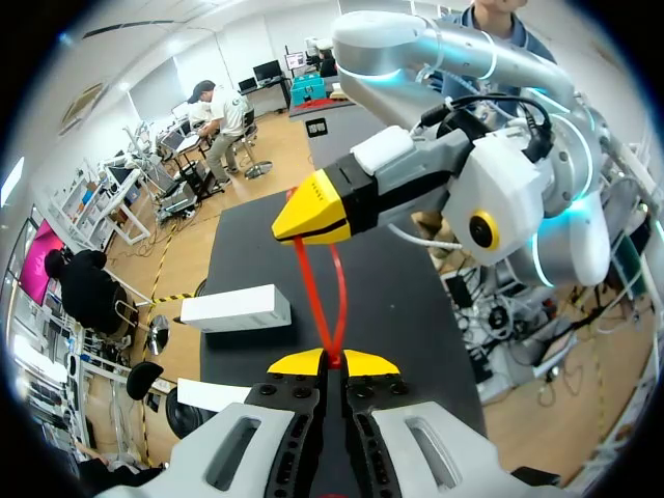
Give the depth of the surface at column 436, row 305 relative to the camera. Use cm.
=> The camera is 49cm from the surface at column 436, row 305.
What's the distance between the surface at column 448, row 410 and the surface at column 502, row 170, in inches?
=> About 19in apart.
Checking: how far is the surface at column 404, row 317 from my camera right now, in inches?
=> About 19in.
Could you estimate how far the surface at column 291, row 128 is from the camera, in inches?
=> The camera is 124in from the surface at column 291, row 128.
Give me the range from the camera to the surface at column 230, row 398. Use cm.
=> The surface at column 230, row 398 sits about 33cm away.
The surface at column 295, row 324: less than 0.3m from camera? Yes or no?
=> no
